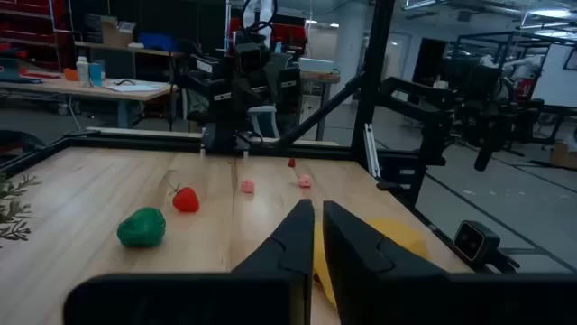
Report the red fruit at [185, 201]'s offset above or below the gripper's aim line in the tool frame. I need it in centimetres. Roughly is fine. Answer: down by 16 cm
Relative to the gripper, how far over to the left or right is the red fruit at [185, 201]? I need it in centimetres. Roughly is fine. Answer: left by 18 cm
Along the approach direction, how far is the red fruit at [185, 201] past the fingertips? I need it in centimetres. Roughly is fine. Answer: 32 cm
